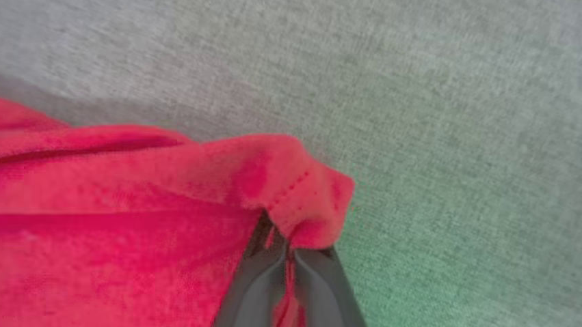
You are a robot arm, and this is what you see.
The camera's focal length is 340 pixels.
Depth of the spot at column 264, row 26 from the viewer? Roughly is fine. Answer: 4 in
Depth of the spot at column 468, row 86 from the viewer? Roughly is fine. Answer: 4 in
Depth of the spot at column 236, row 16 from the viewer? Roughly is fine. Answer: 4 in
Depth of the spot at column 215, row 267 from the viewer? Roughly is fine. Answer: 4 in
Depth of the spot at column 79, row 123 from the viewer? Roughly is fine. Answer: 4 in
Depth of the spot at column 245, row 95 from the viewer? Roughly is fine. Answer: 4 in
